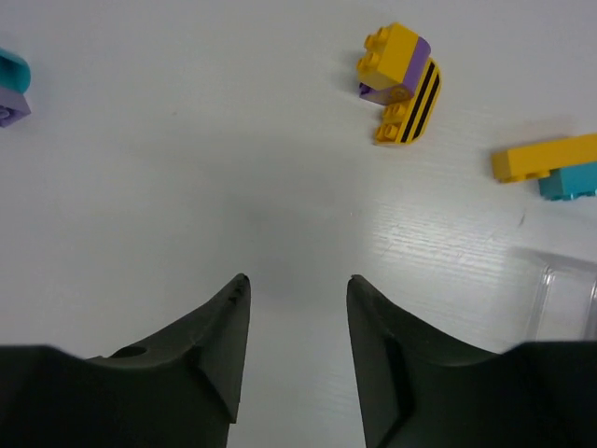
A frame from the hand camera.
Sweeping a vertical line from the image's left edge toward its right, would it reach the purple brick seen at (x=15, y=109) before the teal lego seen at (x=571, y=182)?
yes
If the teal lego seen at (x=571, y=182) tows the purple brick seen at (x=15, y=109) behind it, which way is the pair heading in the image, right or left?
right
